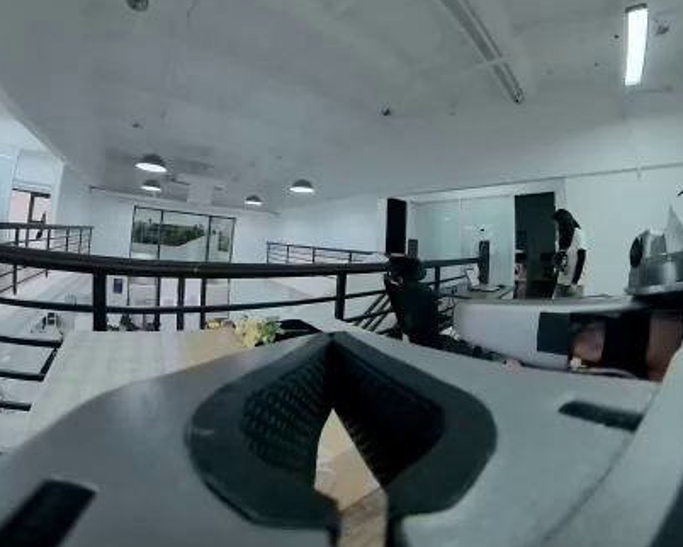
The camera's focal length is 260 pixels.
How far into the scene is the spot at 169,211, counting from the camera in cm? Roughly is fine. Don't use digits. five hundred eighty-four centimetres
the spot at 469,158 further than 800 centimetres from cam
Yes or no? no
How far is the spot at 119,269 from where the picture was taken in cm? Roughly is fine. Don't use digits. ninety-three centimetres
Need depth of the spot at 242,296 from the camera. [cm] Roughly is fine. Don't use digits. seven hundred forty-three centimetres
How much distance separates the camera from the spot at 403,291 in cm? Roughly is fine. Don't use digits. one hundred fifty-six centimetres
